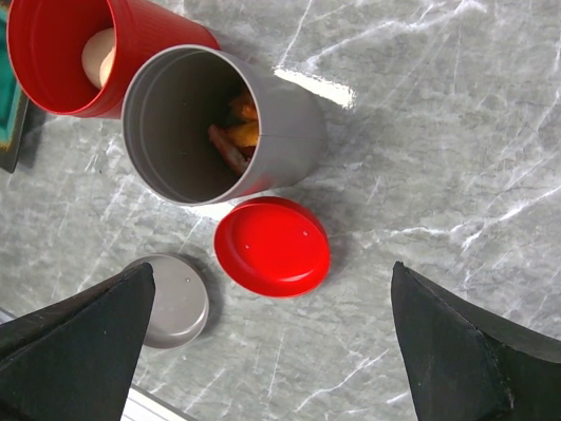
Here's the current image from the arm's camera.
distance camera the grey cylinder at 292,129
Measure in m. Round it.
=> 0.30 m
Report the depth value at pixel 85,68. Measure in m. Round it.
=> 0.38 m
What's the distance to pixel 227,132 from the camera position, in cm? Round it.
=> 40 cm
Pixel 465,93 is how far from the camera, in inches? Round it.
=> 14 in
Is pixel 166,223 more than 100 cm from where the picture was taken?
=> No
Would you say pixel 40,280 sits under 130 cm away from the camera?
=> Yes
